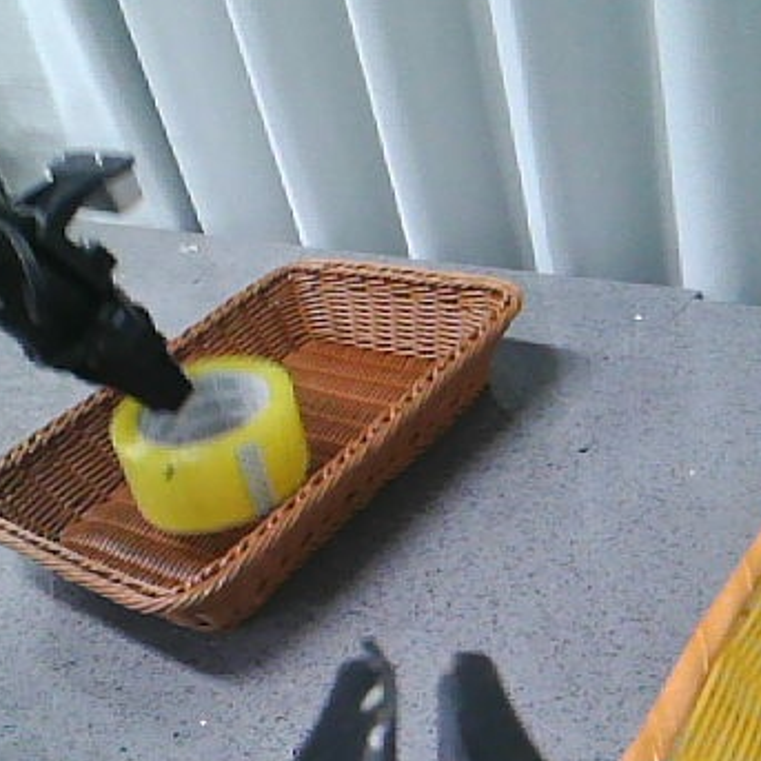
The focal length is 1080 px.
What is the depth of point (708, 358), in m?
0.727
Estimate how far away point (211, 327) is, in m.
0.807
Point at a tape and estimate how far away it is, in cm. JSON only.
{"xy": [209, 467], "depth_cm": 61.8}
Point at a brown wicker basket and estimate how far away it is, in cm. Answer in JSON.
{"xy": [382, 345], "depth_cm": 81.0}
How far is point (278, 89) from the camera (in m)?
0.955
